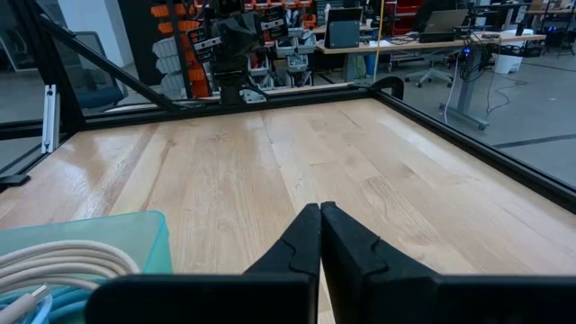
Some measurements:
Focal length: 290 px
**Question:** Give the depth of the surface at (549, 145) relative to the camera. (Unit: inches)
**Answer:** 91.3 inches

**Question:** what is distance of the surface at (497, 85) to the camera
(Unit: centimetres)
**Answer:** 394.6 centimetres

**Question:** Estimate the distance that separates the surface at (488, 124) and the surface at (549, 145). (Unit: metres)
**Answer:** 0.502 metres

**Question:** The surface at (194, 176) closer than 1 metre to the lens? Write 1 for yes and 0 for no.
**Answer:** 1

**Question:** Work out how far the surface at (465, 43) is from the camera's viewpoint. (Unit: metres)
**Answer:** 2.364 metres

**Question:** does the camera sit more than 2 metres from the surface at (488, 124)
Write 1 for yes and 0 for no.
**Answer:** 1

